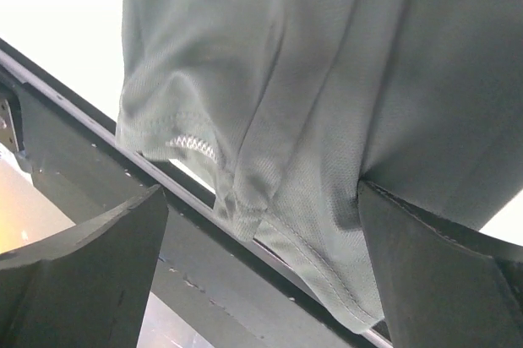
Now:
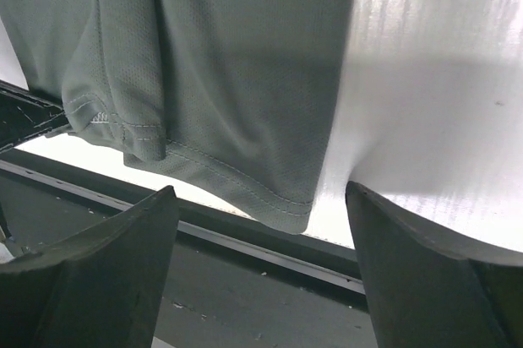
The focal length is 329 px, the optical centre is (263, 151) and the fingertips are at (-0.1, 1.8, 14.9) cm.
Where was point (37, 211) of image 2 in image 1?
[63, 145]
